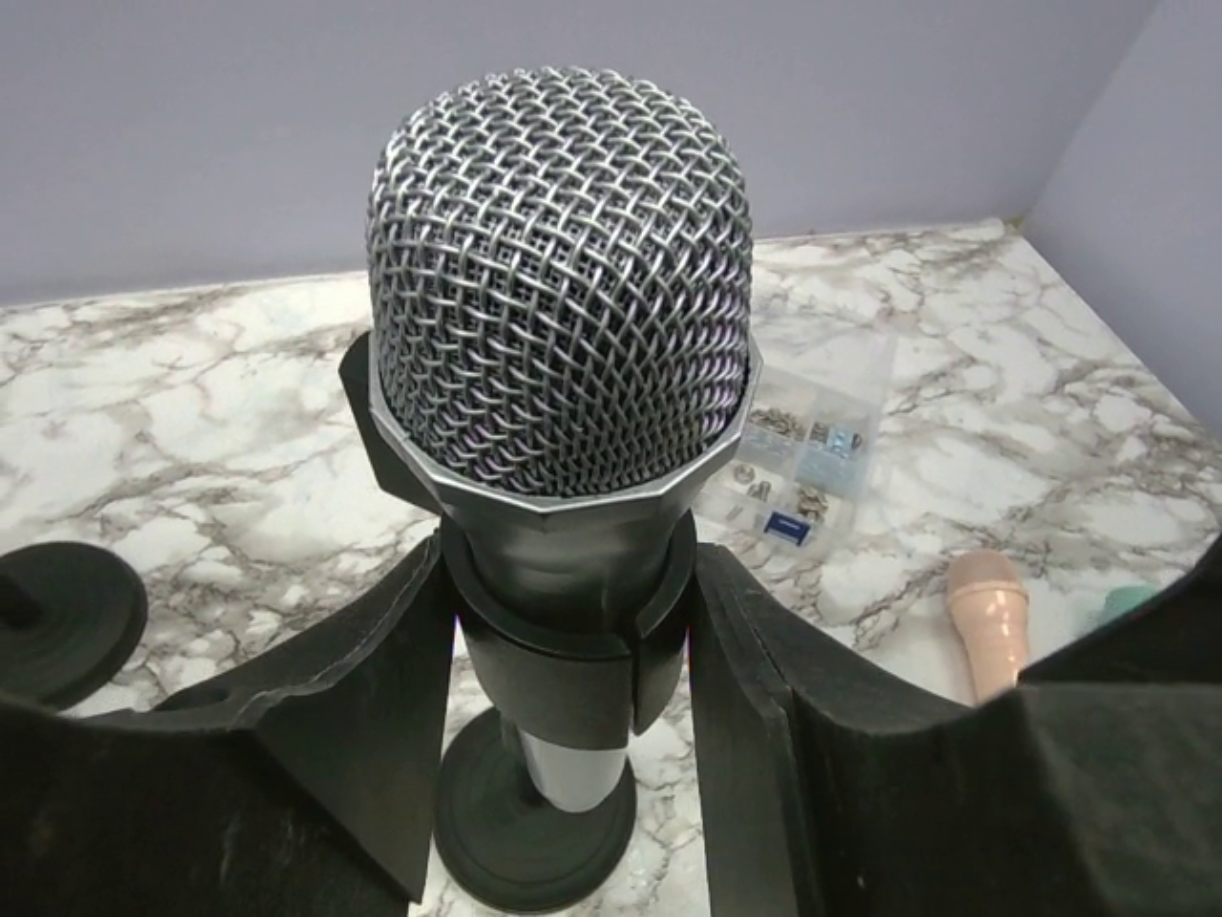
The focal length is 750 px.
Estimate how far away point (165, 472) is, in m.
0.506
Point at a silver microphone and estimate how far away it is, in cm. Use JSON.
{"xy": [566, 363], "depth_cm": 8.0}
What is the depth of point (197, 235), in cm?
59.6
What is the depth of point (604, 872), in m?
0.382
